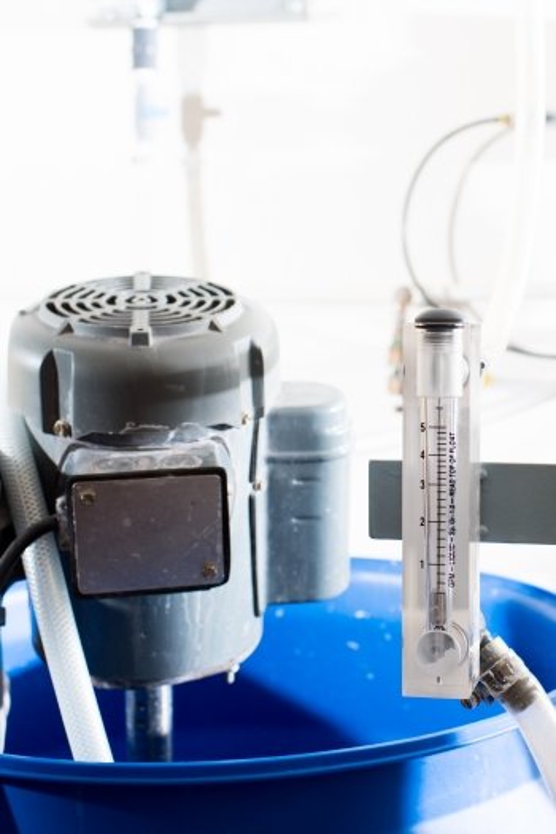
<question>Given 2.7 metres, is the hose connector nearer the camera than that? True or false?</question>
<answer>True.</answer>
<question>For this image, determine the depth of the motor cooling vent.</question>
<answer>About 1.145 metres.</answer>
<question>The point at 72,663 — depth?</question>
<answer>About 1.117 metres.</answer>
